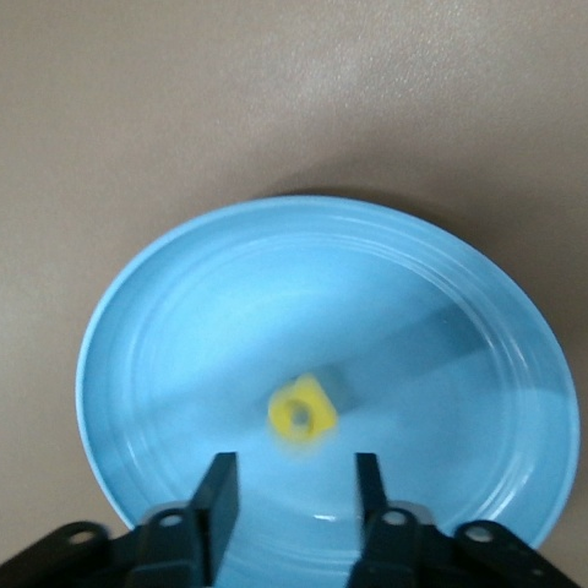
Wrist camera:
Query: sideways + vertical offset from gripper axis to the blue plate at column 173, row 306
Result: left 2.0 inches and up 2.2 inches
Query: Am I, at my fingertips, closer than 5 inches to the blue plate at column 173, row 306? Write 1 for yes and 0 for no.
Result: 1
